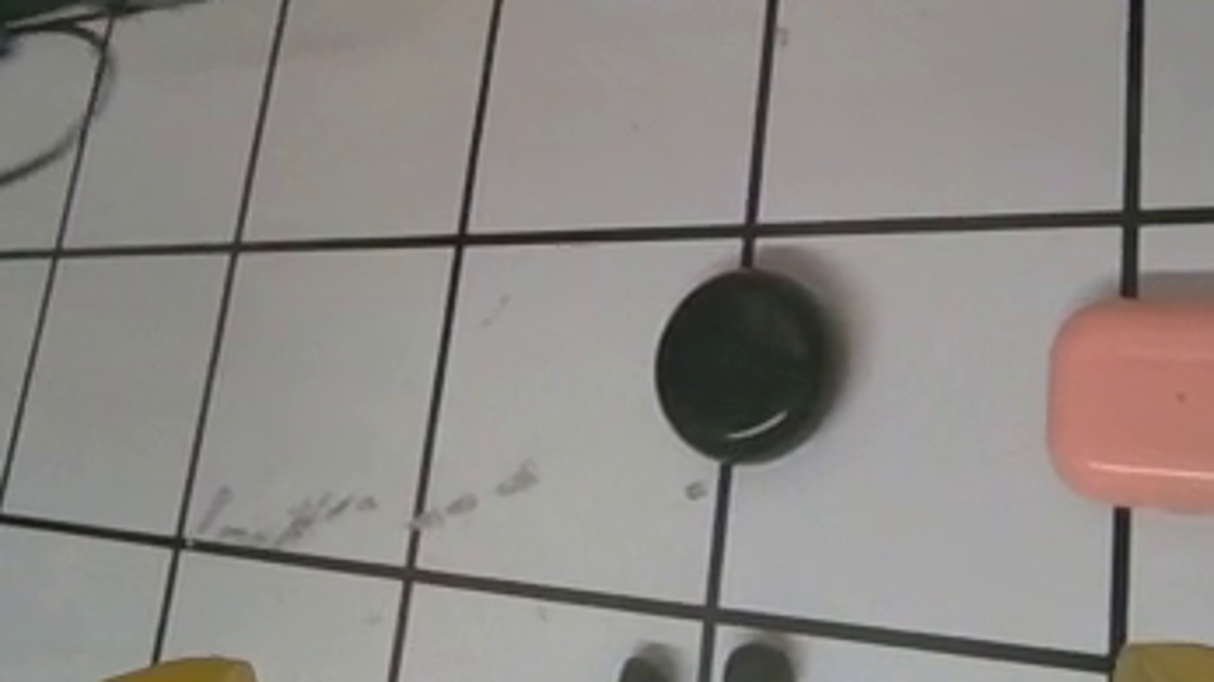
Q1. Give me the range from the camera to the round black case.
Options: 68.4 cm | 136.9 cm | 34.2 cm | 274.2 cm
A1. 34.2 cm

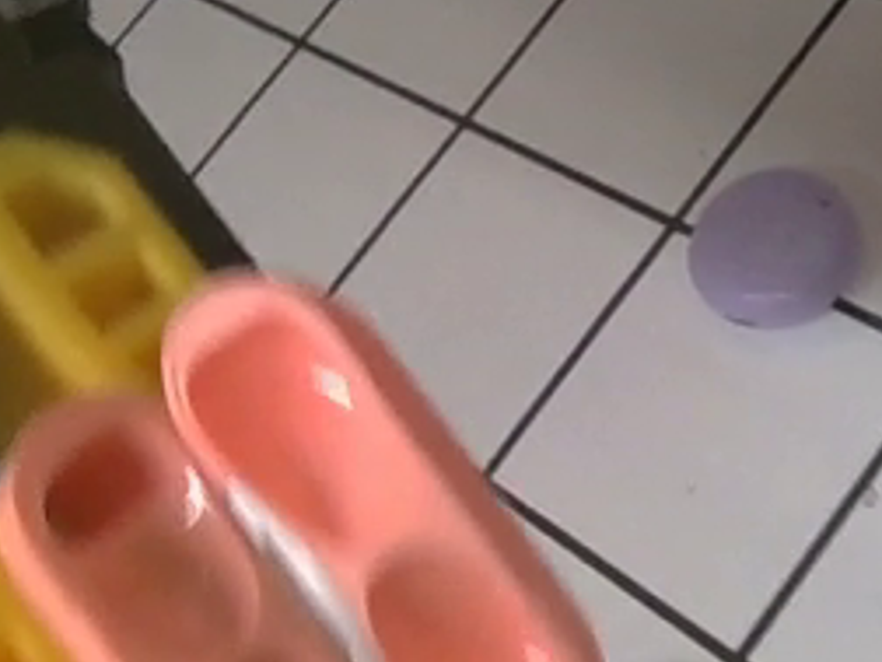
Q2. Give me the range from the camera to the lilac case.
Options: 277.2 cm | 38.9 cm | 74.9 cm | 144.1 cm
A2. 38.9 cm

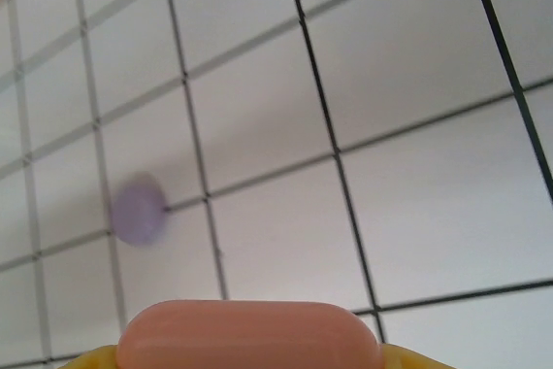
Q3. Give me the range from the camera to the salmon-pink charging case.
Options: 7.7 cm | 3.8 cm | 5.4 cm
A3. 7.7 cm

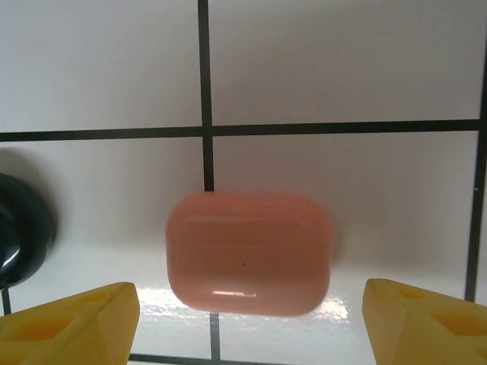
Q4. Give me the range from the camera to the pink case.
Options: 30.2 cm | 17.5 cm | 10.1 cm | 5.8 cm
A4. 10.1 cm

